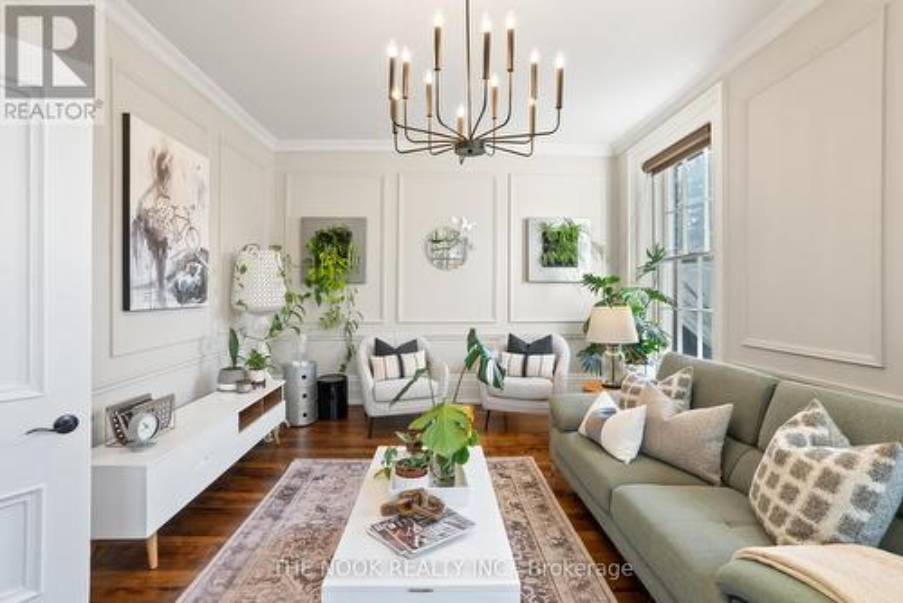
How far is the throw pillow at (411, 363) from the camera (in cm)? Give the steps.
Endpoints: (411, 352), (411, 377)
True span ≈ 23.3 cm
Apparent span = 377 - 352 = 25 px
Focal length ≈ 450 px
Depth = focal length * true span / apparent span = 450 * 23.3 / 25 = 419.4 cm
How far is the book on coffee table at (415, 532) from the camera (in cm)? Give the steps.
Endpoints: (376, 539), (474, 525)
True span ≈ 36.0 cm
Apparent span = sqrt((474 - 376)^2 + (539 - 525)^2) = 99 px
Depth = focal length * true span / apparent span = 450 * 36.0 / 99 = 163.6 cm
